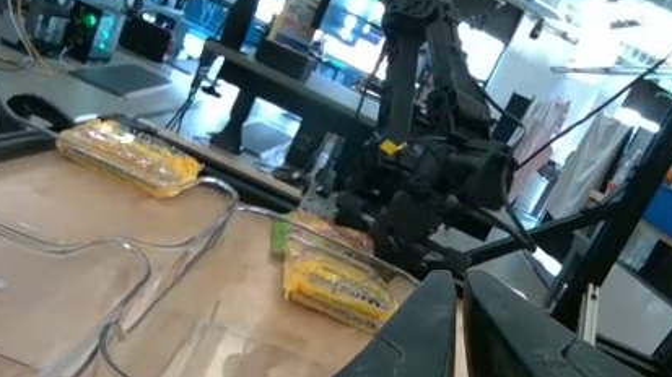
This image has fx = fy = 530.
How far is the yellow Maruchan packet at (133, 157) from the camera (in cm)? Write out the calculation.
True span: about 15.6 cm
Endpoints: (69, 130), (194, 184)
Span in the image = sqrt((194 - 69)^2 + (184 - 130)^2) = 136 px
Distance from the camera = focal length * true span / span in the image = 530 * 15.6 / 136 = 60.8 cm
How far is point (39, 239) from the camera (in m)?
0.423
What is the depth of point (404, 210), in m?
0.654
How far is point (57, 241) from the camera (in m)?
0.434
